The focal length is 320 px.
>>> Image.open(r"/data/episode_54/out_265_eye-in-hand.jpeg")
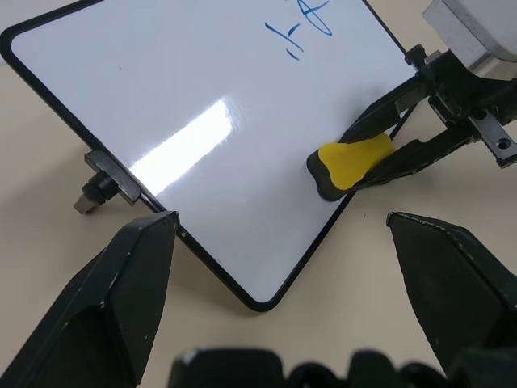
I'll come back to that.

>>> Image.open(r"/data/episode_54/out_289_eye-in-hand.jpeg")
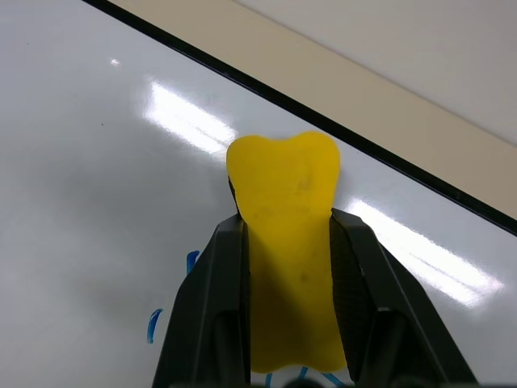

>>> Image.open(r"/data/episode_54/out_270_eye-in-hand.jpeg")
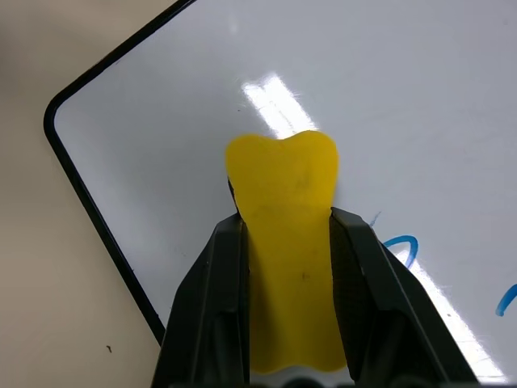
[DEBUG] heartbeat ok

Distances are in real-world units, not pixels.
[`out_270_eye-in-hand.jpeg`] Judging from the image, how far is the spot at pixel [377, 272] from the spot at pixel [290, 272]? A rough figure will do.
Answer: Just about 0.03 metres.
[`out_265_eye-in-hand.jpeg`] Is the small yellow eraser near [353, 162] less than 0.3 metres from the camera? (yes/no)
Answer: yes
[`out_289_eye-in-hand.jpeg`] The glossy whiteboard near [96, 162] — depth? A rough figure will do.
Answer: It's 0.12 metres away.
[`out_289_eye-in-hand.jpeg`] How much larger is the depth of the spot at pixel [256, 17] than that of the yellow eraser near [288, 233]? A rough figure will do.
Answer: My estimate is 0.03 metres.
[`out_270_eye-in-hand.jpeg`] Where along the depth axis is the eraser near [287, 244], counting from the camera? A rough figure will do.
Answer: It's roughly 0.09 metres from the lens.
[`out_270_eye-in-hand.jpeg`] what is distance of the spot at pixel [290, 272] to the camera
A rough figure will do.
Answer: The spot at pixel [290, 272] sits about 0.09 metres away.
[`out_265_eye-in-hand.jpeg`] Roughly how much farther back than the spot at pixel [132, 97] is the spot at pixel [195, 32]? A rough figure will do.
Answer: 0.03 metres.
